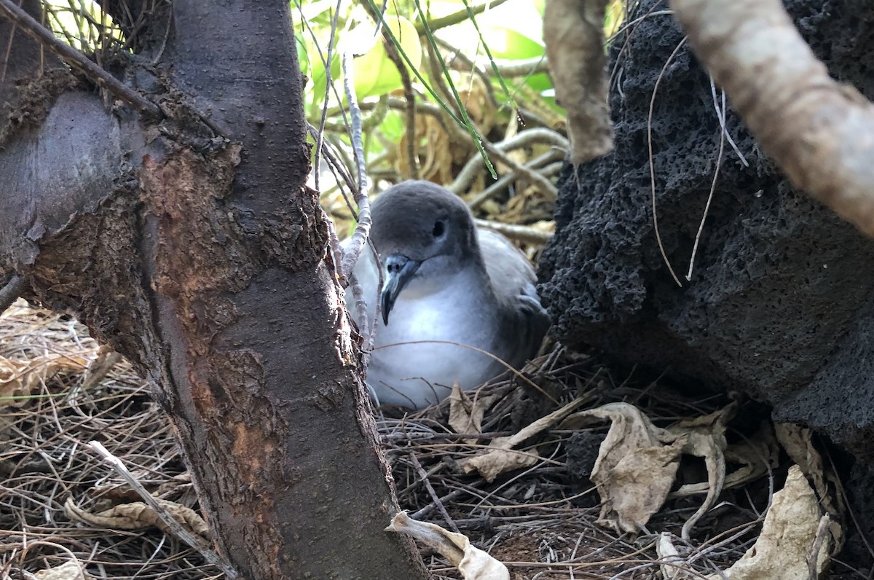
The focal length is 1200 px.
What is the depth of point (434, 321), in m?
0.685
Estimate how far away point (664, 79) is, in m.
0.535
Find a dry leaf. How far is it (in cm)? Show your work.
Pixel: (650, 462)
Endpoints: (593, 479), (724, 439)
Span in pixels = √((724 − 593)² + (479 − 439)²) = 137 px
Actual span ≈ 6.2 cm
Distance from the camera = focal length × actual span / span in pixels = 1200 × 6.2 / 137 = 54.3 cm
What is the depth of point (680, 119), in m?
0.539
